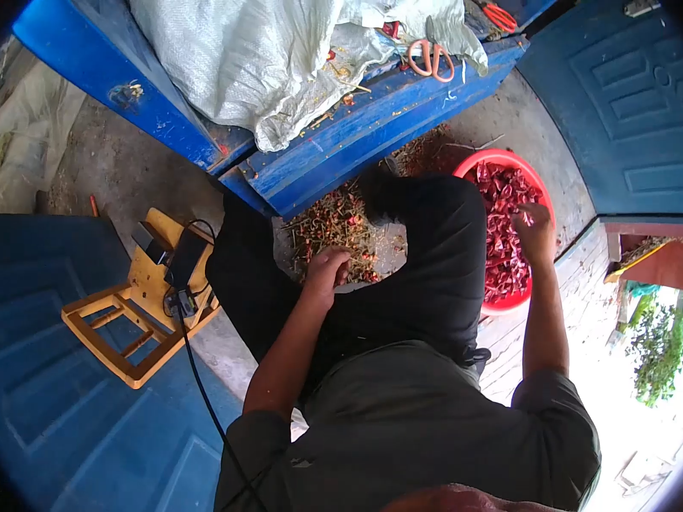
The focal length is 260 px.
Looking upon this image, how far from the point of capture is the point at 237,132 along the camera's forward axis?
0.353 metres

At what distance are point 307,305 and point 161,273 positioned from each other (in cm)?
47.6

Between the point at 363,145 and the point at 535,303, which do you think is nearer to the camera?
the point at 535,303

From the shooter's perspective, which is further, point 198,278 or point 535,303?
point 198,278

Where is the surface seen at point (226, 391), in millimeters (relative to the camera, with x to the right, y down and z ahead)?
(-486, 570, 922)

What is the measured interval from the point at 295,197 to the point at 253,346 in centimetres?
32.2

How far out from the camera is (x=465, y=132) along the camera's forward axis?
1.008m

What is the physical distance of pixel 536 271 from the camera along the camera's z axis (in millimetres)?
370

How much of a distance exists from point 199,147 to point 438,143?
978mm

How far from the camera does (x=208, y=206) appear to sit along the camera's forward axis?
3.176 feet

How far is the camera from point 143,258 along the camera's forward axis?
594mm

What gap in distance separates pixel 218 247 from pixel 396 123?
19.89 inches

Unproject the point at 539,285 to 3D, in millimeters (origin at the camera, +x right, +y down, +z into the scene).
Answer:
(347, 53, 362)

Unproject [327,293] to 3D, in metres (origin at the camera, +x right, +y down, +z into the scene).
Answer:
(-0.025, 0.068, 0.472)

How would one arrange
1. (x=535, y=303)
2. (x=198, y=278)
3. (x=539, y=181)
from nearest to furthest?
(x=535, y=303)
(x=198, y=278)
(x=539, y=181)

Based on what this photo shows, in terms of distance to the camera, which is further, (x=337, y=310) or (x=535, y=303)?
(x=337, y=310)

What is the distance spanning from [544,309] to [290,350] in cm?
45.4

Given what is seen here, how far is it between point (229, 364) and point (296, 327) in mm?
733

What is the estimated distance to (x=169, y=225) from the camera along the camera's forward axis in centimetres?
59.4

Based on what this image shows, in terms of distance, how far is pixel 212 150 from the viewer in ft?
1.007

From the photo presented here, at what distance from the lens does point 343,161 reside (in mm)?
551

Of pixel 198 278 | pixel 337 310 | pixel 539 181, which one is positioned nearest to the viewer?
pixel 337 310

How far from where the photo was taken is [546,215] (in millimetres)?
391
